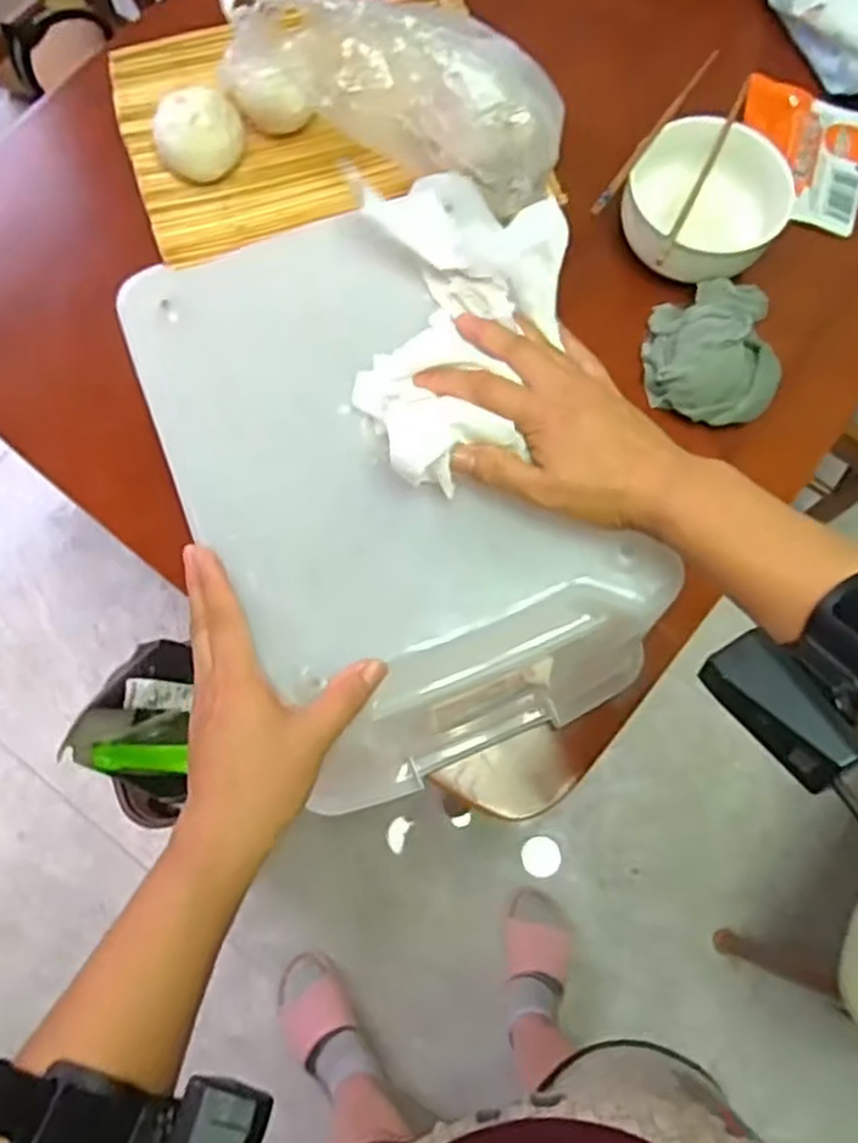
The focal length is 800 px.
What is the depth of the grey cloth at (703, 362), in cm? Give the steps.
Edges: (714, 279), (714, 428)
Physical span ≈ 13.3 cm
Span in pixels = 428 - 279 = 149 px
Distance from the camera = focal length * physical span / span in pixels = 800 * 13.3 / 149 = 71.4 cm
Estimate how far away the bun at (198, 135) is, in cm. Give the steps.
Edges: (198, 85), (199, 185)
Physical span ≈ 9.4 cm
Span in pixels = sqrt((199 - 198)^2 + (185 - 85)^2) = 100 px
Distance from the camera = focal length * physical span / span in pixels = 800 * 9.4 / 100 = 75.2 cm
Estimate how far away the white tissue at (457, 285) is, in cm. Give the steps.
Edges: (450, 173), (450, 497)
Physical span ≈ 19.4 cm
Span in pixels = 497 - 173 = 324 px
Distance from the camera = focal length * physical span / span in pixels = 800 * 19.4 / 324 = 47.9 cm
